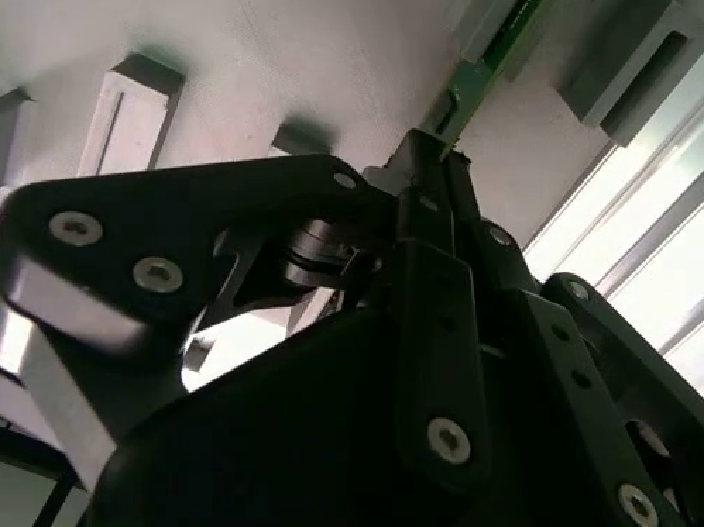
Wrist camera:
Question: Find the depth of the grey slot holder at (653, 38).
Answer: 5.2 inches, roughly.

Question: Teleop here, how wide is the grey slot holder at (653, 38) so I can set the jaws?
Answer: About 1.3 inches across.

